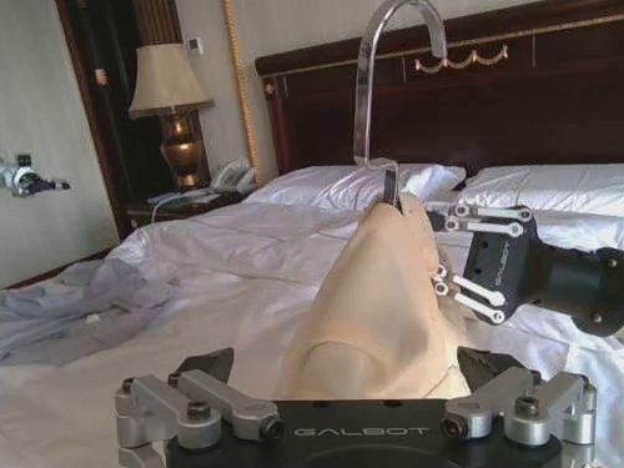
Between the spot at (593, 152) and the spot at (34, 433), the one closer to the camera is the spot at (34, 433).
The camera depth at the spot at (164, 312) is one hundred nine centimetres.
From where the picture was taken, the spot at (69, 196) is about three hundred forty-six centimetres away.
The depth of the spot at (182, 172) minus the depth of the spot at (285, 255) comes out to one hundred thirty-nine centimetres.
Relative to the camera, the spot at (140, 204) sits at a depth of two hundred fifty centimetres.
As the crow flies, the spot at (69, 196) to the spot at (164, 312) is two hundred seventy-seven centimetres.
